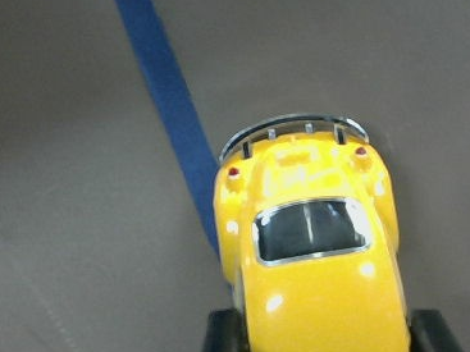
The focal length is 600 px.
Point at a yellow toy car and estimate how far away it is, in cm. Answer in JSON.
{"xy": [305, 202], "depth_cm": 14.3}
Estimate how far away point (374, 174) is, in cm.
16.0
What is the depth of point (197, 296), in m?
0.176
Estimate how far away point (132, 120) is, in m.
0.175
